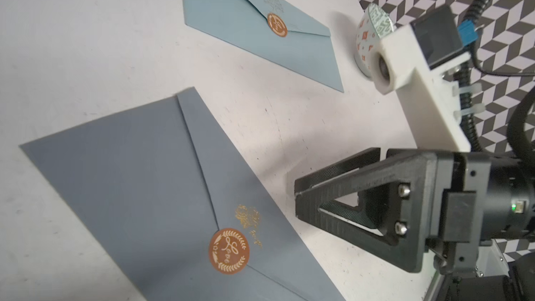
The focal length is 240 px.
Query: What's the straight distance from the round brown wax seal located at (x=229, y=247) over to the envelope located at (x=232, y=7)?
Result: 0.242 m
Query: depth of the round orange seal located at (x=276, y=25)
Result: 0.297 m
Query: Ignore everything else; how wide is the round brown wax seal located at (x=229, y=247)?
Result: 0.030 m
